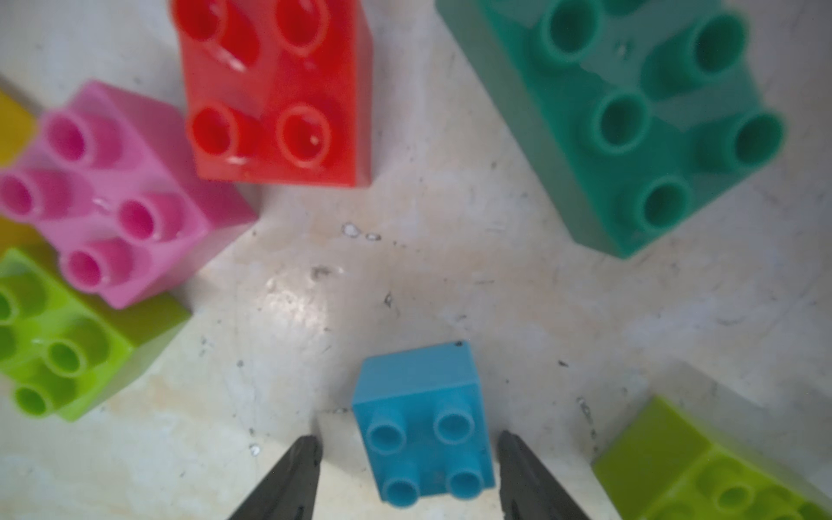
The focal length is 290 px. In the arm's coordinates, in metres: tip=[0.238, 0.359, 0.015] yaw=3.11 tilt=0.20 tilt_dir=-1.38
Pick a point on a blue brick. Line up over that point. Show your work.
Blue brick: pixel (417, 398)
Going straight down, the gripper lands at: (412, 442)
Gap right in the picture ≈ 0.002 m
Gap up in the picture ≈ 0.029 m
Picture right, in the arm's axes = (cos(yaw), sin(yaw)) = (cos(3.11), sin(3.11)) = (-1.000, 0.032)
Picture up, in the arm's axes = (-sin(yaw), cos(yaw)) = (-0.032, -1.000)
Move = gap right × picture right + gap up × picture up = 0.002 × (-1.000, 0.032) + 0.029 × (-0.032, -1.000) = (-0.003, -0.029) m
Goal = tip + move = (0.238, 0.359) + (-0.003, -0.029) = (0.235, 0.330) m
Distance to move = √((-0.003)² + (-0.029)²) = 0.029 m
Already lined up (within 0.02 m)? 0.029 ≥ 0.02, so no
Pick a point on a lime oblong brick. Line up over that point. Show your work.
Lime oblong brick: pixel (76, 347)
Going straight down, the gripper lands at: (412, 442)
Gap right in the picture ≈ -0.073 m
Gap up in the picture ≈ 0.043 m
Picture right, in the arm's axes = (cos(yaw), sin(yaw)) = (cos(3.11), sin(3.11)) = (-1.000, 0.032)
Picture up, in the arm's axes = (-sin(yaw), cos(yaw)) = (-0.032, -1.000)
Move = gap right × picture right + gap up × picture up = -0.073 × (-1.000, 0.032) + 0.043 × (-0.032, -1.000) = (0.072, -0.045) m
Goal = tip + move = (0.238, 0.359) + (0.072, -0.045) = (0.310, 0.314) m
Distance to move = √(0.072² + (-0.045)²) = 0.085 m
Already lined up (within 0.02 m)? 0.085 ≥ 0.02, so no
